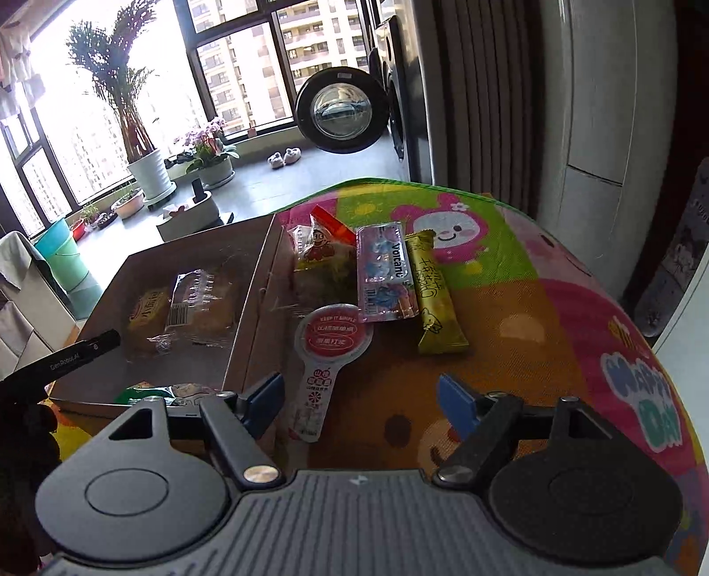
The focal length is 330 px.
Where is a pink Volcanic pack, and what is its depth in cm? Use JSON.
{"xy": [384, 270], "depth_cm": 27.7}
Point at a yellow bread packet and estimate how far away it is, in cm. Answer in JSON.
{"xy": [143, 312], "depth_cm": 27.8}
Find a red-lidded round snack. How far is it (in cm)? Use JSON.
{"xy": [333, 333], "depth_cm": 24.8}
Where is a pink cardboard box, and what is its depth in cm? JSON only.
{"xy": [247, 305], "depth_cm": 21.0}
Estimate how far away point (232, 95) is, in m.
2.189
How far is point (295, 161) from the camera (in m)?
2.188
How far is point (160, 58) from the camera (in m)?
1.757
